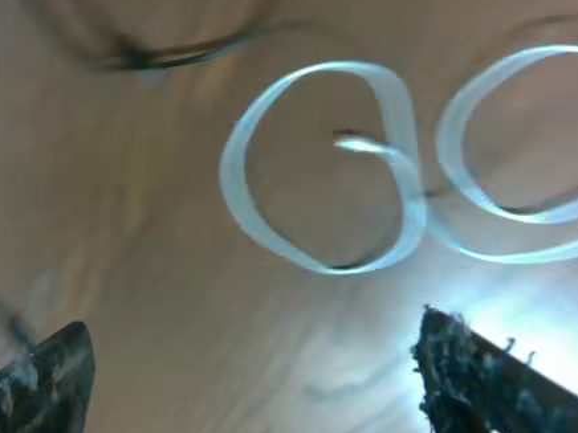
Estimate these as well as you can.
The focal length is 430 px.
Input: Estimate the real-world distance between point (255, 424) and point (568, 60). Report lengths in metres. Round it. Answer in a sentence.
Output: The direct distance between point (255, 424) and point (568, 60) works out to 0.34 m.
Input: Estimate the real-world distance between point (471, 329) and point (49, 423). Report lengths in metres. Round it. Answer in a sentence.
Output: The direct distance between point (471, 329) and point (49, 423) works out to 0.29 m.
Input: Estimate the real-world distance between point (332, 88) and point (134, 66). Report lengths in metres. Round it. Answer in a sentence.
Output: The direct distance between point (332, 88) and point (134, 66) works out to 0.15 m.
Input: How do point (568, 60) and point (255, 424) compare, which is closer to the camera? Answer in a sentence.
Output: Of point (568, 60) and point (255, 424), nearest the camera position is point (568, 60).
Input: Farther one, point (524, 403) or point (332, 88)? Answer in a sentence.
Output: Out of point (524, 403) and point (332, 88), the one further from the camera is point (332, 88).
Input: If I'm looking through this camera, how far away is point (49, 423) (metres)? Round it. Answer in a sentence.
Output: The camera is separated from point (49, 423) by 0.07 m.
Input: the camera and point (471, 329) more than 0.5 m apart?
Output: No.
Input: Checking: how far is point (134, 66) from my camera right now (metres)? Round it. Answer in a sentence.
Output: Point (134, 66) has a depth from the camera of 0.31 m.
